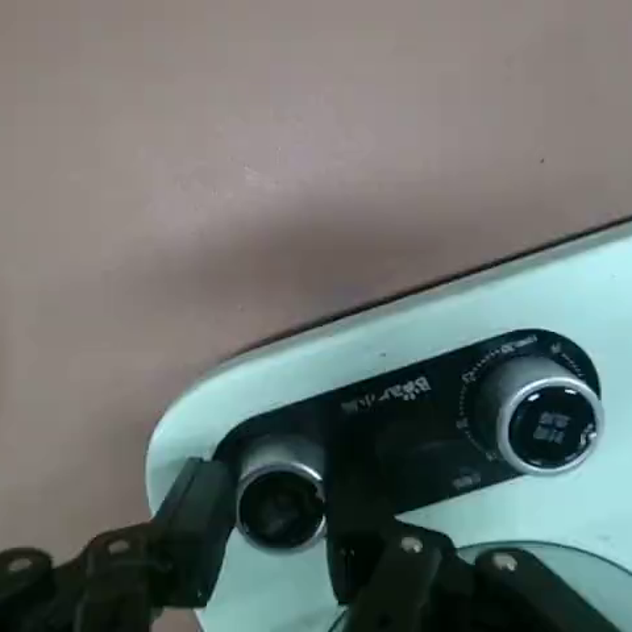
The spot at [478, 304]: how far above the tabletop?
Roughly 0.057 meters.
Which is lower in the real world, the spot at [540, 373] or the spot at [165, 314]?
The spot at [165, 314].
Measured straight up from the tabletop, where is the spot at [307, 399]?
Roughly 0.057 meters.
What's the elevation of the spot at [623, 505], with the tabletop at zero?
Roughly 0.056 meters.
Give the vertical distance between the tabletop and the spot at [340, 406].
Roughly 0.057 meters.
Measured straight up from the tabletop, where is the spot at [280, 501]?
Roughly 0.074 meters.
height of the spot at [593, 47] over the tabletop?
Roughly 0.000 meters.
